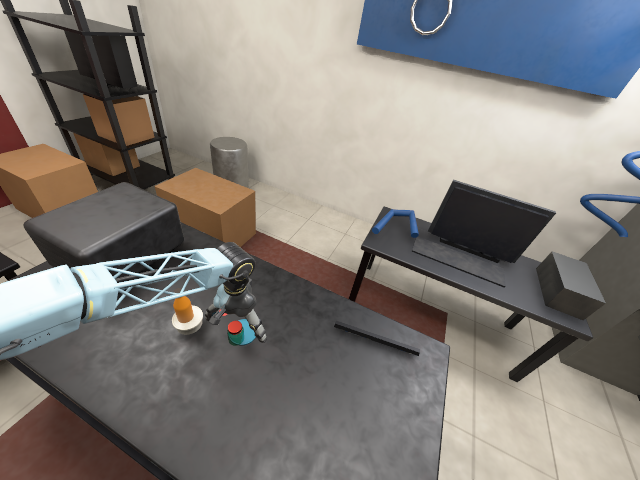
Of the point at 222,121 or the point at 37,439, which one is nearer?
the point at 37,439

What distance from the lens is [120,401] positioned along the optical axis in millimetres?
982

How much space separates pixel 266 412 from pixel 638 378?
113.91 inches

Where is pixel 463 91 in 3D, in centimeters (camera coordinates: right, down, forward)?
(124.7, -129.0, 238.1)

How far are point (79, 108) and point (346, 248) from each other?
133.81 inches

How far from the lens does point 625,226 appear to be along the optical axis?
7.335ft

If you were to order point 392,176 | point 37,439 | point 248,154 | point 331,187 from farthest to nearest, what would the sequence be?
point 248,154 > point 331,187 > point 392,176 > point 37,439

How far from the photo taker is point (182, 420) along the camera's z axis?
96.5 centimetres

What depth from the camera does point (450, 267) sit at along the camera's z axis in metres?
1.958

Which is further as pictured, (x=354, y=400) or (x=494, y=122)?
(x=494, y=122)

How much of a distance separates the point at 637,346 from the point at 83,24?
4.666m

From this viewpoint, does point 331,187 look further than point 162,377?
Yes

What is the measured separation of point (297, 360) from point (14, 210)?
3.523 metres

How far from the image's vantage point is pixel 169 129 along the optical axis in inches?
163.00

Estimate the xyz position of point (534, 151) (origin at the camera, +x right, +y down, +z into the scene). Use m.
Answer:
(1.874, -0.773, 2.395)

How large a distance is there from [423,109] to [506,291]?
176.2 cm

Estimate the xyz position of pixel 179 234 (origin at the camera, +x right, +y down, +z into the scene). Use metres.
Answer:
(-0.799, -0.031, 1.559)

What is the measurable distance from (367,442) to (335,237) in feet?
7.651

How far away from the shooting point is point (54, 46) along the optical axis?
2.720 m

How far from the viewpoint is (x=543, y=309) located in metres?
1.768

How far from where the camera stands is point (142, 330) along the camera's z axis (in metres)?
1.192

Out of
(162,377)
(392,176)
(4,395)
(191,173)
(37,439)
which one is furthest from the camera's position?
(392,176)

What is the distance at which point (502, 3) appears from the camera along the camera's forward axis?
1946 mm
